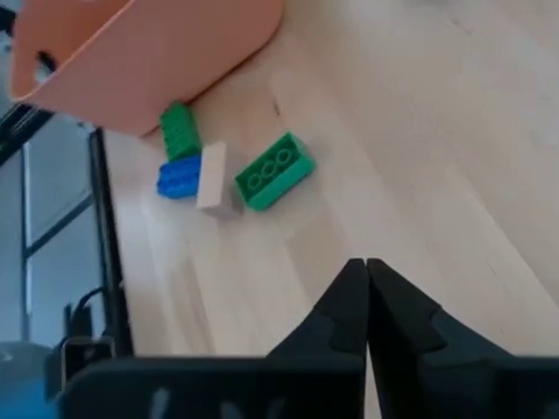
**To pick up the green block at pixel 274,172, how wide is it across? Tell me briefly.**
Maybe 3.8 cm.

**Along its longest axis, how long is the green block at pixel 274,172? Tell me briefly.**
Best guess, 6.6 cm.

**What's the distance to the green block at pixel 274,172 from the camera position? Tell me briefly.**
Roughly 30.3 cm from the viewpoint.

